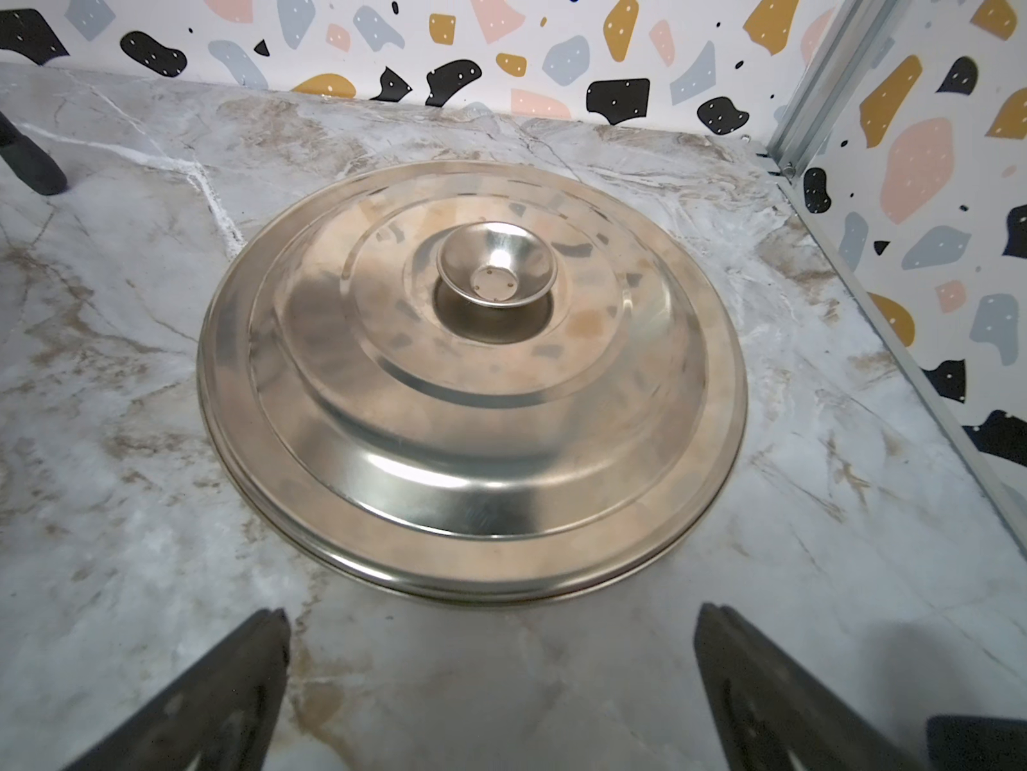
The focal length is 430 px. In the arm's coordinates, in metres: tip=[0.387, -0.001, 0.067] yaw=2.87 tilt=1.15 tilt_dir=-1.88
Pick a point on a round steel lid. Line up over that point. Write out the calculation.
Round steel lid: at (475, 381)
Where the gripper would land: (485, 668)
Offset right in the image ~ -0.008 m
Offset up in the image ~ 0.095 m
Image right, in the arm's axes = (cos(yaw), sin(yaw)) = (cos(2.87), sin(2.87)) = (-0.963, 0.268)
Image up, in the arm's axes = (-sin(yaw), cos(yaw)) = (-0.268, -0.963)
Move = offset right * image right + offset up * image up = -0.008 * (-0.963, 0.268) + 0.095 * (-0.268, -0.963) = (-0.018, -0.094) m
New position = tip + move = (0.387, -0.001) + (-0.018, -0.094) = (0.369, -0.095) m
Distance to move = sqrt((-0.018)**2 + (-0.094)**2) = 0.096 m
Already lined up (within 0.02 m)? 0.096 >= 0.02, so no
